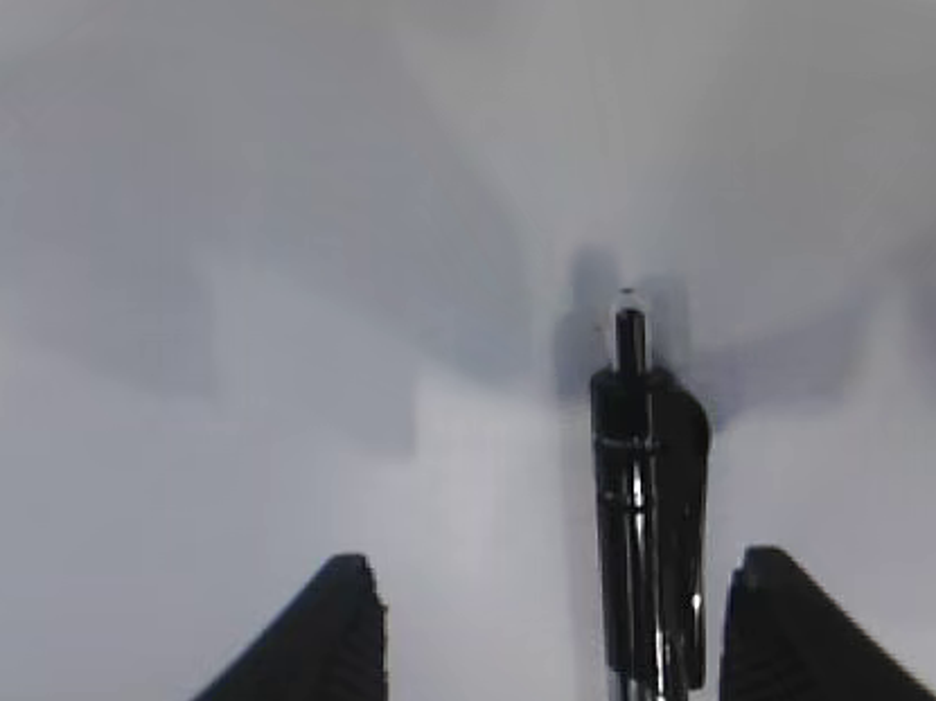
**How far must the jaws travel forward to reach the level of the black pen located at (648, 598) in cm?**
Approx. 2.5 centimeters.

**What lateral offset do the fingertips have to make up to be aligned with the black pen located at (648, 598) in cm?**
1.4 centimeters to the right or so.

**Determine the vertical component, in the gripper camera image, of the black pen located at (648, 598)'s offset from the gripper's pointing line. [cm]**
Should be 2.1 centimeters down.

